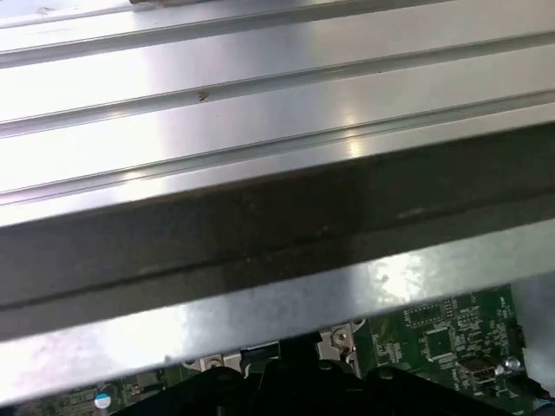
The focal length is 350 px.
The distance between the lens and point <344, 374> is 11 centimeters.
The real-world distance between point <169, 373> and point <344, 374> is approximately 11 centimeters.
In the real scene, point <494, 400> and point <460, 302> are separated by 6 centimeters, point to point.
The Euclidean distance from point <487, 392> to point <368, 375> measures 14 centimeters.
Looking through the camera, point <494, 400> is about 20 centimeters away.
Behind point <368, 375>, at a greater camera distance, sits point <460, 302>, by 9 centimeters.
Looking through the camera, point <365, 333> is about 19 centimeters away.
